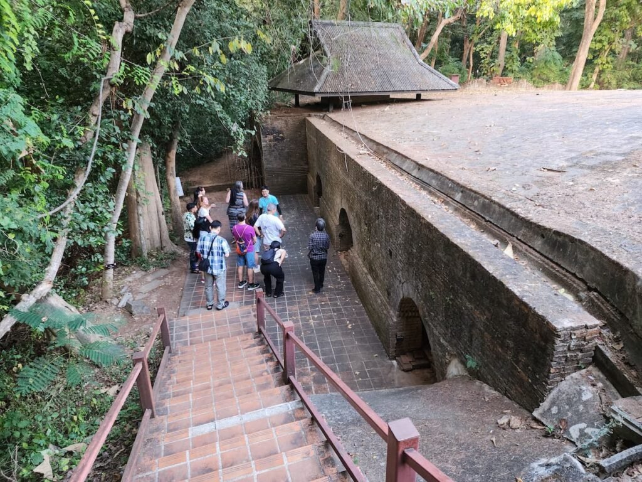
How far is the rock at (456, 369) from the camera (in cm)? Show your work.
Edge pixels: (445, 373), (468, 373)
Real size ≈ 24.7 cm
Size in pixels = 468 − 445 = 23 px
Focal length ≈ 390 px
Distance = focal length × real size / size in pixels = 390 × 24.7 / 23 = 418.8 cm
